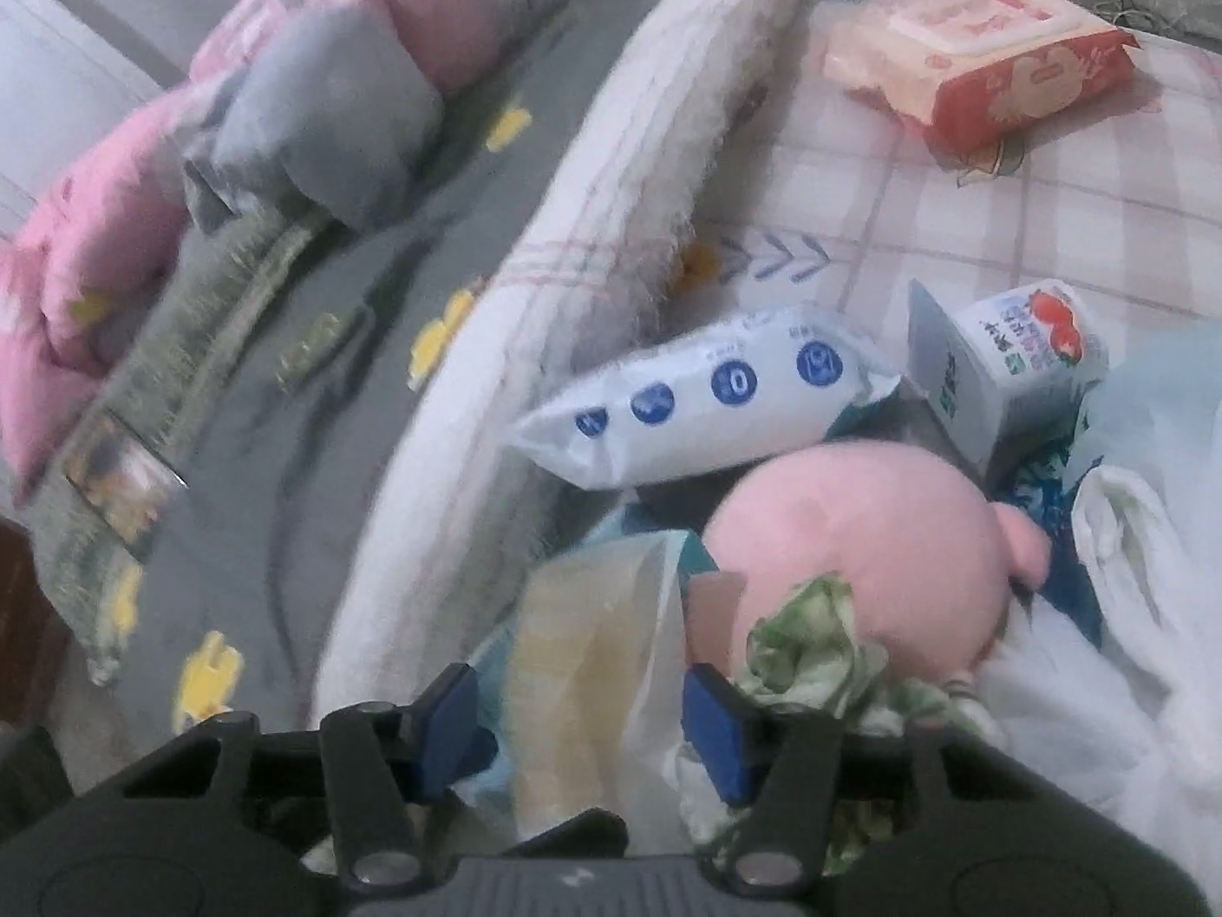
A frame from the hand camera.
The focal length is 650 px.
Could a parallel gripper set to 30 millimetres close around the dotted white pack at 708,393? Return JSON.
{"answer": false}
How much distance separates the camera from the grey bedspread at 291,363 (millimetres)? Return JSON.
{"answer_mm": 427}
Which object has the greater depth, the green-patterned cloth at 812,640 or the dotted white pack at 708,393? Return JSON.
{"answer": "dotted white pack"}
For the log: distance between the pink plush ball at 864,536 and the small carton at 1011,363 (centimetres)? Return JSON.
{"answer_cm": 8.8}
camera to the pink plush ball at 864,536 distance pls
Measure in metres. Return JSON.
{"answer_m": 0.161}
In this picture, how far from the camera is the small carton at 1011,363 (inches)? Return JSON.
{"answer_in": 6.8}
